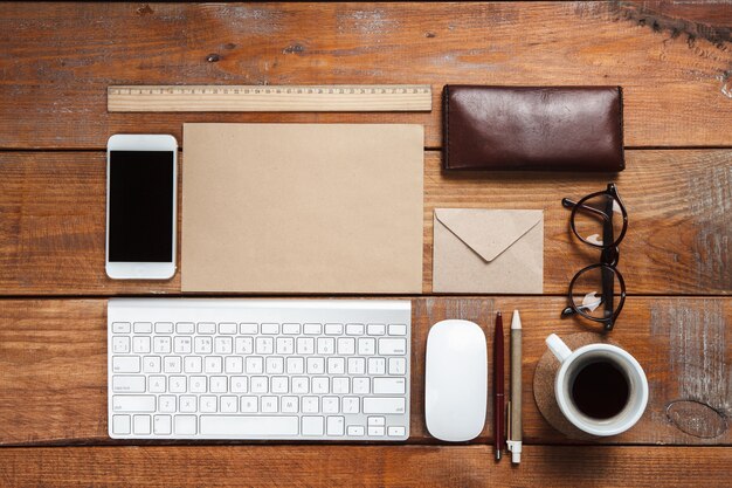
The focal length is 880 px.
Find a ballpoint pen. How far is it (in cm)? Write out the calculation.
Location: (516, 391)
Edges: (515, 462), (516, 310)
Apparent span = sqrt((516 - 515)**2 + (462 - 310)**2) = 152 px
Physical span ~ 14.1 cm
Depth = focal length * physical span / apparent span = 880 * 14.1 / 152 = 81.6 cm
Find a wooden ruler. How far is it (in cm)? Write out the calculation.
Location: (270, 98)
Edges: (106, 98), (432, 98)
Apparent span = 432 - 106 = 326 px
Physical span ~ 30.7 cm
Depth = focal length * physical span / apparent span = 880 * 30.7 / 326 = 82.9 cm
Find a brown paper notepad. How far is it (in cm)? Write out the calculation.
Location: (303, 208)
Edges: (184, 208), (422, 204)
Apparent span = sqrt((422 - 184)**2 + (208 - 204)**2) = 238 px
Physical span ~ 22.3 cm
Depth = focal length * physical span / apparent span = 880 * 22.3 / 238 = 82.5 cm
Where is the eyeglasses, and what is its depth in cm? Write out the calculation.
Location: (602, 275)
Edges: (596, 321), (608, 184)
Apparent span = sqrt((608 - 596)**2 + (321 - 184)**2) = 138 px
Physical span ~ 12.9 cm
Depth = focal length * physical span / apparent span = 880 * 12.9 / 138 = 82.3 cm
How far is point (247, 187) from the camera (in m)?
0.827
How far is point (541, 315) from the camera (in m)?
0.833
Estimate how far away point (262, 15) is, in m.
0.843
